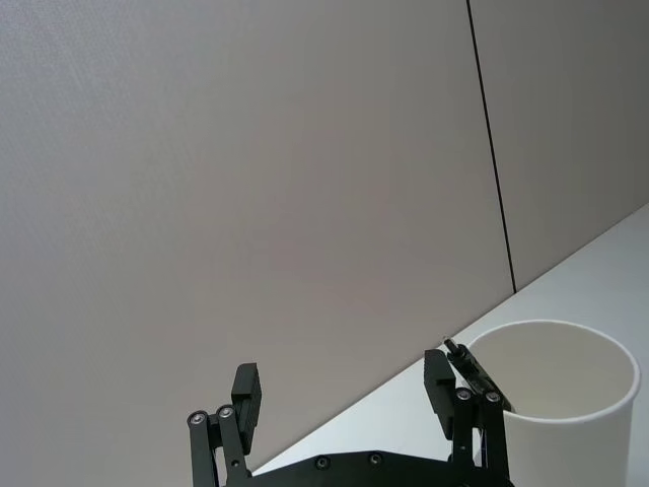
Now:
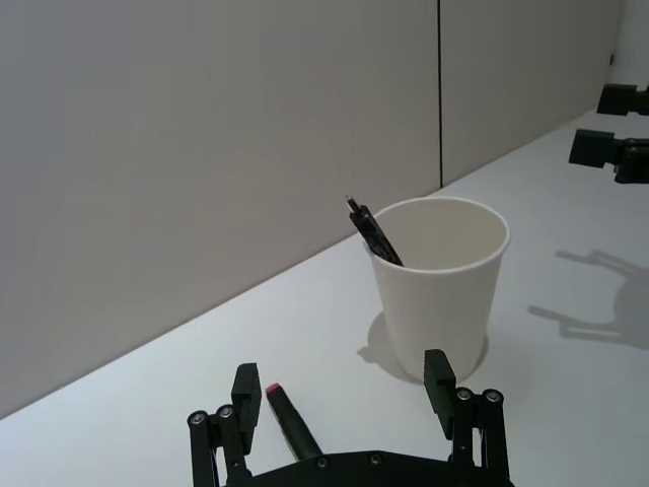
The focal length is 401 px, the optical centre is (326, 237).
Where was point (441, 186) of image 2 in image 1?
[515, 290]
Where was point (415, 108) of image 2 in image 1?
[480, 215]
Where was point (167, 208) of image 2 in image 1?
[246, 344]
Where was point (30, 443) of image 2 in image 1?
out of view
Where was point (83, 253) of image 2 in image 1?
[166, 398]
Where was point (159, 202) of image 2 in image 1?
[238, 339]
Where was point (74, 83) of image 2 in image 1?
[165, 238]
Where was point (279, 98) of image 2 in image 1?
[348, 226]
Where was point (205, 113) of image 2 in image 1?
[279, 248]
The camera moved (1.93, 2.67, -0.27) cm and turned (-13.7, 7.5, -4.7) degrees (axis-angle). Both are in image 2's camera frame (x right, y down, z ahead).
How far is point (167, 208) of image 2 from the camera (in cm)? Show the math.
Same point in image 1: (246, 344)
Lens distortion: small
With the camera's turn undone = (246, 344) rotated by (13.7, -7.5, 4.7) degrees = (188, 239)
Shift in y = 239 - 208 = 31 px
Pixels from centre = 239 - 237 = 2 px
Depth = (focal length × move down - pixels from centre × move ahead) / shift = (401 × 2.67 - 2 × (-0.27)) / 31 = (1070.67 - (-0.54)) / 31 = 1071.21 / 31 = 34.6 cm
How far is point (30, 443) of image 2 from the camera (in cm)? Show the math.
Same point in image 1: out of view, so can't triangulate
Depth by eye ≈ 28.5 cm
